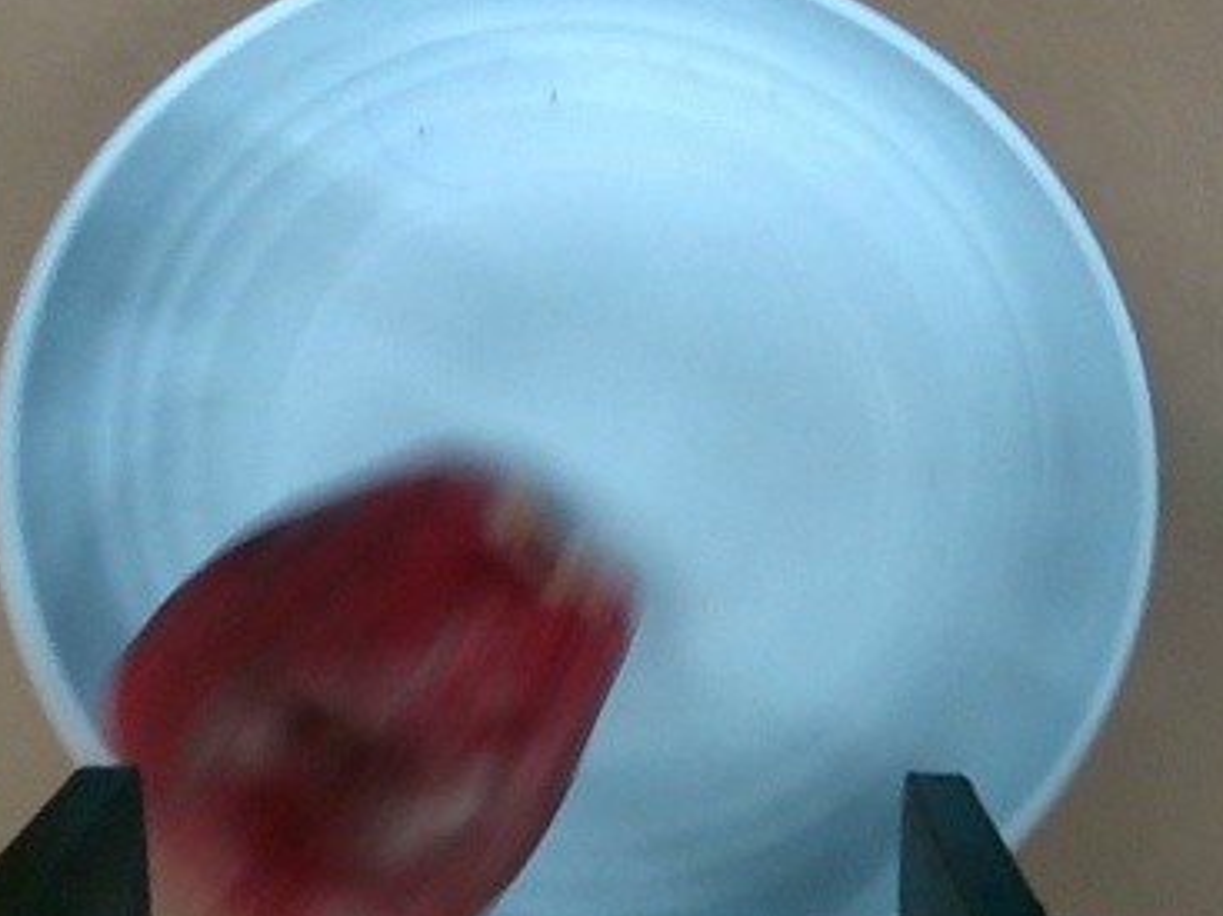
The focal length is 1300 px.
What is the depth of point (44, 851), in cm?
12.8
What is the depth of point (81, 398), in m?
0.228
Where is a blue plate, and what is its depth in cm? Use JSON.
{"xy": [861, 314], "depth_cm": 23.5}
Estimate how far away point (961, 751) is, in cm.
24.4
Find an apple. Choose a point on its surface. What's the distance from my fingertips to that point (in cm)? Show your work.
Where the fingertips would meet: at (522, 849), depth ≈ 16.4 cm
Apple: at (381, 721), depth ≈ 18.4 cm
Forward = object depth - fingertip depth = 18.4 - 16.4 = 2.0 cm
Right of the fingertips ≈ -2.1 cm
Down from the fingertips ≈ -1.1 cm
Straight-line distance = sqrt(forward^2 + right^2 + down^2) = sqrt(2.0^2 + (-2.1)^2 + (-1.1)^2) = 3.1 cm
